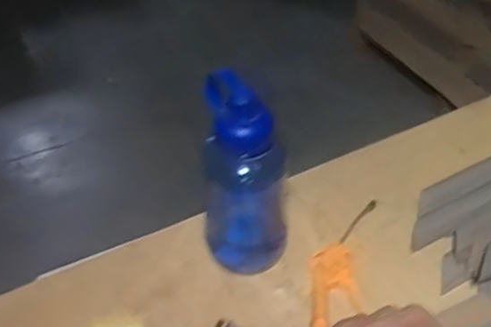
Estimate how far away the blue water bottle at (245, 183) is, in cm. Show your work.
Opposite edges: (233, 72), (240, 274)
True size ≈ 24.6 cm
Size in pixels = sqrt((240 - 233)^2 + (274 - 72)^2) = 202 px
Focal length ≈ 580 px
Depth = focal length * true size / size in pixels = 580 * 24.6 / 202 = 70.6 cm
